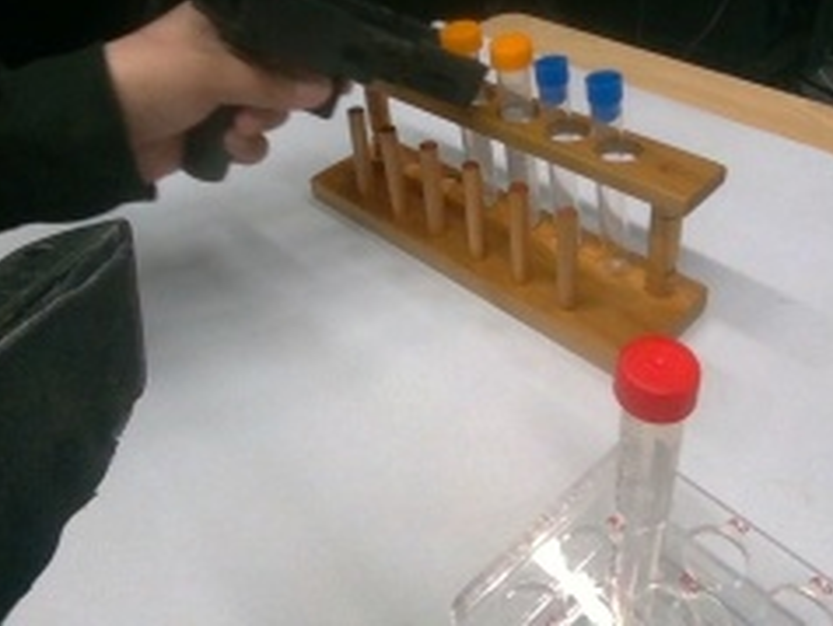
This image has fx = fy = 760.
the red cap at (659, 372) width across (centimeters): 2
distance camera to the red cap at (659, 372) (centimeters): 19
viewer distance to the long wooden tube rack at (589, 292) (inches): 15
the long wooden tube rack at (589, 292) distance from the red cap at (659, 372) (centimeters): 19
